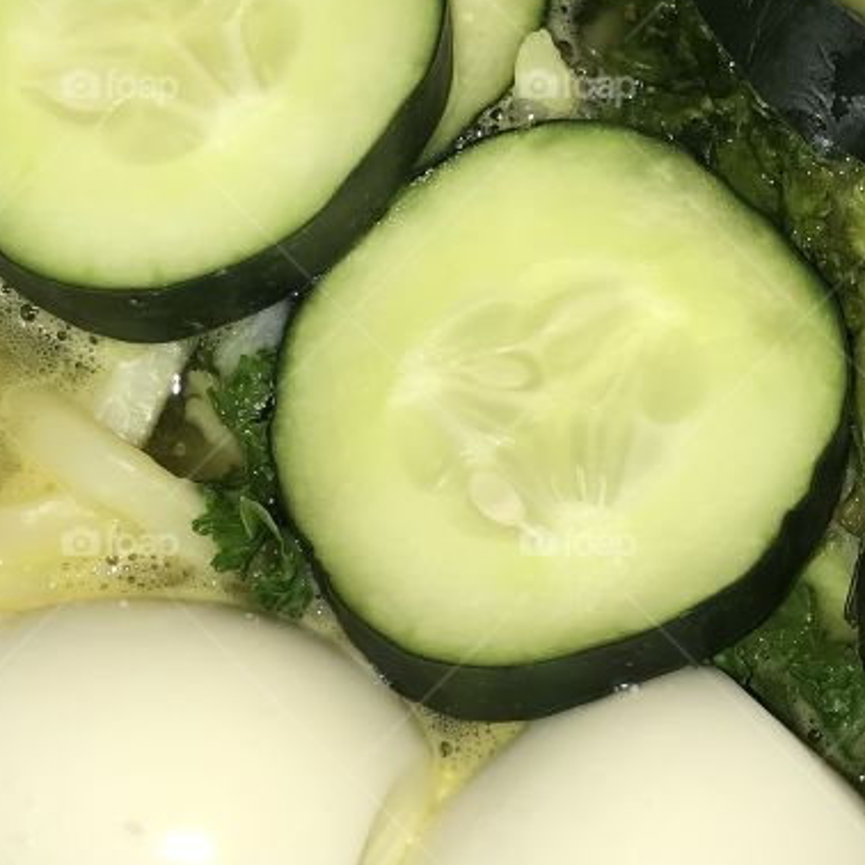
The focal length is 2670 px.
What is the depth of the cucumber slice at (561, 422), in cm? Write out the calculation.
Edges: (553, 121), (553, 715)
Actual size ≈ 5.1 cm
Size in the image = 715 − 121 = 594 px
Distance from the camera = focal length × actual size ÷ size in the image = 2670 × 5.1 ÷ 594 = 22.9 cm
